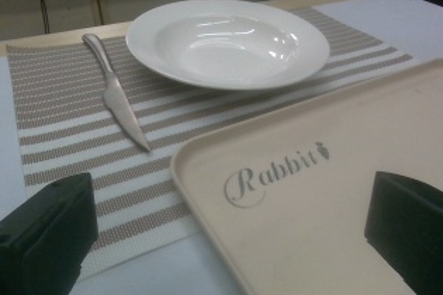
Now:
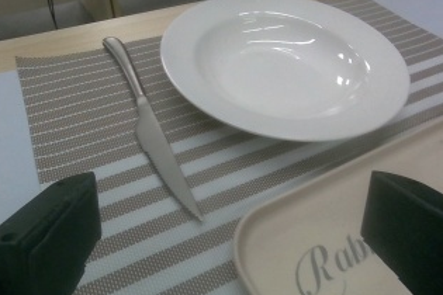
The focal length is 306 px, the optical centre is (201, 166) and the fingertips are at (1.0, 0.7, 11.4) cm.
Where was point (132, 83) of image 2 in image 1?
[103, 64]
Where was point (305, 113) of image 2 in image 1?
[245, 80]
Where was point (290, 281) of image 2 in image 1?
[219, 191]
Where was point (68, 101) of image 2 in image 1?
[48, 77]
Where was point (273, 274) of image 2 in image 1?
[205, 187]
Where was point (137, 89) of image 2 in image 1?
[107, 67]
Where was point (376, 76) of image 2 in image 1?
[302, 47]
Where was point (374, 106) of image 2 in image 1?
[297, 68]
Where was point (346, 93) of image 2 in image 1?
[280, 64]
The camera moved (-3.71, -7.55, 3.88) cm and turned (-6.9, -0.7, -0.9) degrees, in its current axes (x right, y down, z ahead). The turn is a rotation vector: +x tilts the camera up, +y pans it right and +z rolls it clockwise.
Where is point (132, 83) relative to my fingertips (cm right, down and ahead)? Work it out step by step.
Match in image 1: (103, 64)
Lens distortion: small
With the camera's turn undone = (103, 64) rotated by (6.9, 0.7, 0.9) degrees = (104, 20)
Disparity in y = 20 - 83 = -63 px
Pixels from centre = 20 - 166 = -146 px
Depth = (focal length * move down - pixels from centre * move ahead) / disparity = (306 * (-7.55) - (-146) * 3.88) / (-63) = (-2310.3 - (-566.48)) / (-63) = -1743.82 / (-63) = 27.7 cm
Right of the camera = (x - centre x) * depth / focal length = (132 - 201) * 27.7 / 306 = -6.2 cm
Down from the camera = (y - centre y) * depth / focal length = (83 - 166) * 27.7 / 306 = -7.5 cm
From the fingertips = (right, down, depth) - fingertips = (-6.2, -7.5, 27.7) - (1.0, 0.7, 11.4) = (-7.2, -8.2, 16.3) cm
Is that point where the fingertips would close? no
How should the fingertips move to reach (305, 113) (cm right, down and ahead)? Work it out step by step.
Match in image 1: (245, 80)
Lens distortion: small
With the camera's turn undone = (245, 80) rotated by (6.9, 0.7, 0.9) degrees = (252, 39)
Disparity in y = 39 - 113 = -74 px
Pixels from centre = 39 - 166 = -127 px
Depth = (focal length * move down - pixels from centre * move ahead) / disparity = (306 * (-7.55) - (-127) * 3.88) / (-74) = (-2310.3 - (-492.76)) / (-74) = -1817.54 / (-74) = 24.6 cm
Right of the camera = (x - centre x) * depth / focal length = (305 - 201) * 24.6 / 306 = 8.4 cm
Down from the camera = (y - centre y) * depth / focal length = (113 - 166) * 24.6 / 306 = -4.3 cm
From the fingertips = (right, down, depth) - fingertips = (8.4, -4.3, 24.6) - (1.0, 0.7, 11.4) = (7.4, -5.0, 13.2) cm
Is that point where the fingertips would close? no
